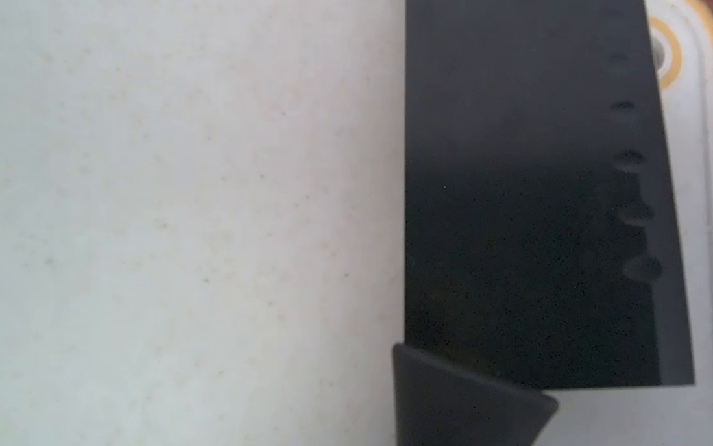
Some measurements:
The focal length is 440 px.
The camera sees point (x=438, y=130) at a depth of 10.4 cm.
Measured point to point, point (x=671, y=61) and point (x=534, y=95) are 6.3 cm apart.
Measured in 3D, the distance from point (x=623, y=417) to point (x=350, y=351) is 7.6 cm.
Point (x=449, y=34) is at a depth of 11.0 cm.
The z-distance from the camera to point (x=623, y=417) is 10.9 cm.
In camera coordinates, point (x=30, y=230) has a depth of 12.6 cm.
